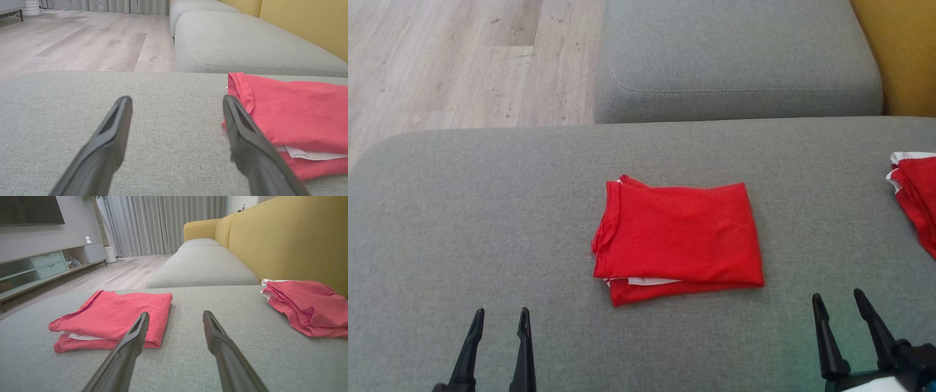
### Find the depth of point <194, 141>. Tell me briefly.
Point <194, 141> sits about 26.9 cm away.

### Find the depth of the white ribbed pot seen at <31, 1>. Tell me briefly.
The white ribbed pot seen at <31, 1> sits about 272.3 cm away.

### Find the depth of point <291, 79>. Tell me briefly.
Point <291, 79> sits about 48.6 cm away.

